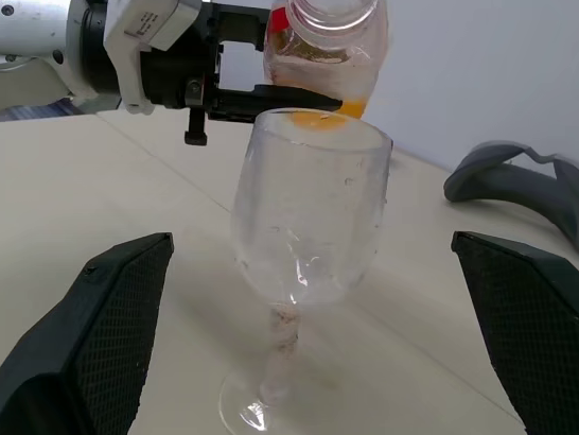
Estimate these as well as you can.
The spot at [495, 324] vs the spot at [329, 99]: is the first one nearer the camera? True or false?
True
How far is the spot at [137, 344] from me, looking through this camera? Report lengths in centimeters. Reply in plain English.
The depth of the spot at [137, 344] is 7.8 cm.
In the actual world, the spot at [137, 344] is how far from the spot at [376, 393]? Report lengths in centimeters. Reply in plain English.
The spot at [137, 344] and the spot at [376, 393] are 23.3 cm apart.
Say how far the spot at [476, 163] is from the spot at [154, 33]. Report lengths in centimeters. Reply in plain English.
The real-world distance between the spot at [476, 163] and the spot at [154, 33] is approximately 46.1 cm.
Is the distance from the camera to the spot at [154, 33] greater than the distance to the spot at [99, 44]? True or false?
False
